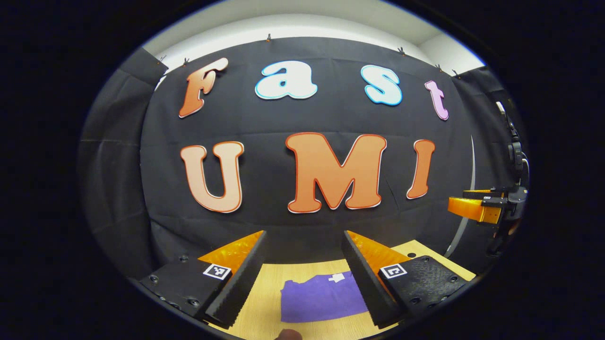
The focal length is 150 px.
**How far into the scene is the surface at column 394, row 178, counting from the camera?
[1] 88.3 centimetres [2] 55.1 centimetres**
2

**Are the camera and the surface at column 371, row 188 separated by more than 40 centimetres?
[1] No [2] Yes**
2

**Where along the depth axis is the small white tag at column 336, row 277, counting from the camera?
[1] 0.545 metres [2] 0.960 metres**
1

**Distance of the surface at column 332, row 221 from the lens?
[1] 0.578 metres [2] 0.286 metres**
1

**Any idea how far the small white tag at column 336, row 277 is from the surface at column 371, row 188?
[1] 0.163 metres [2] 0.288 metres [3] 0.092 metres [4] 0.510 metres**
4

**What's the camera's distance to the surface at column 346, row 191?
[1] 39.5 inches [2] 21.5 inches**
2

